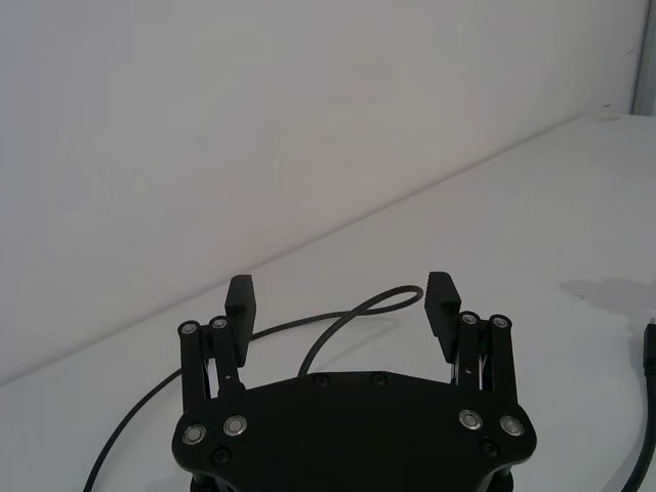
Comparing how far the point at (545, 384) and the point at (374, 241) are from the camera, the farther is the point at (374, 241).
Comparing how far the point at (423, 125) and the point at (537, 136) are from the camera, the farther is the point at (537, 136).
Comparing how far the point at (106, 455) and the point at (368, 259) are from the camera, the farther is the point at (368, 259).
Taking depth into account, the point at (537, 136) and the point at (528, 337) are 0.53 meters apart.
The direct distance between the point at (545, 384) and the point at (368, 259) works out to 0.23 meters.
